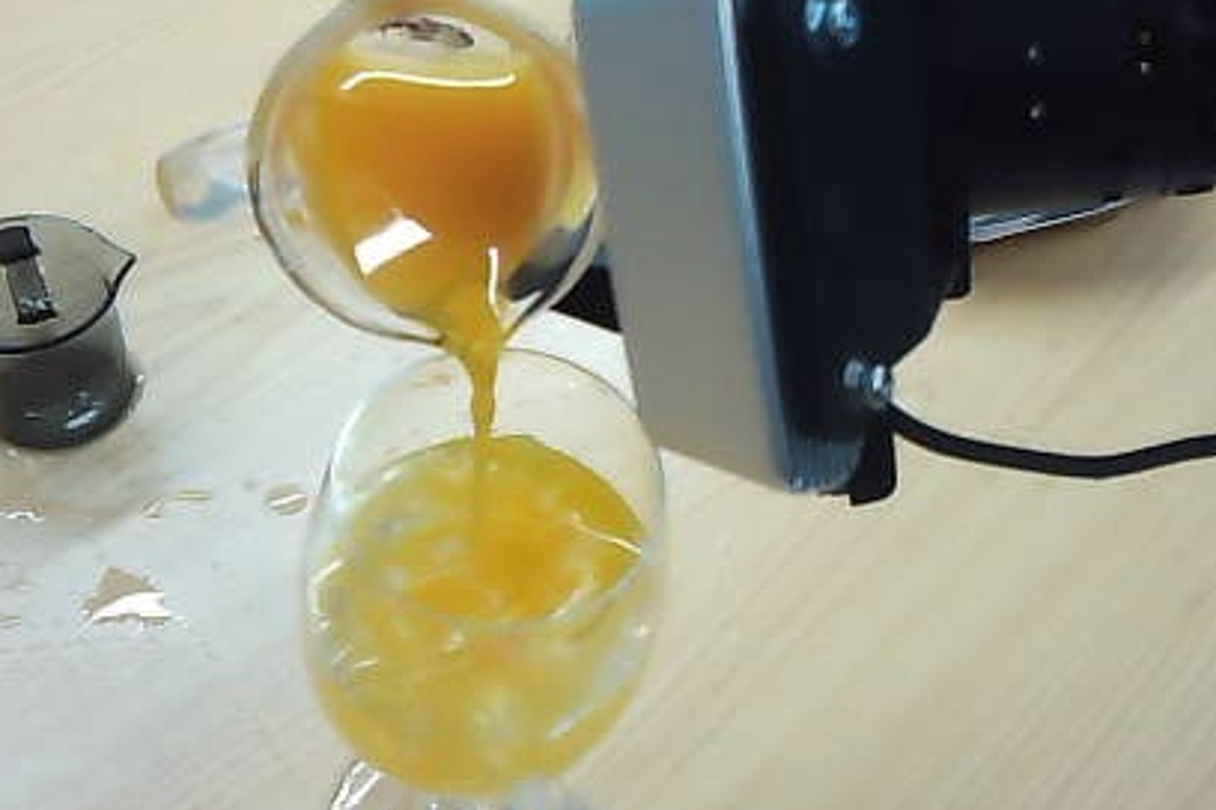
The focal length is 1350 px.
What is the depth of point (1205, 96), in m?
0.221
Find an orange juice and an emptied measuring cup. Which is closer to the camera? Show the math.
Orange juice: at (478, 638), depth ≈ 26.5 cm
Emptied measuring cup: at (22, 290), depth ≈ 46.9 cm
Comparison: 26.5 < 46.9
Answer: orange juice
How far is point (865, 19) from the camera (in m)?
0.157
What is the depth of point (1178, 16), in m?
0.217
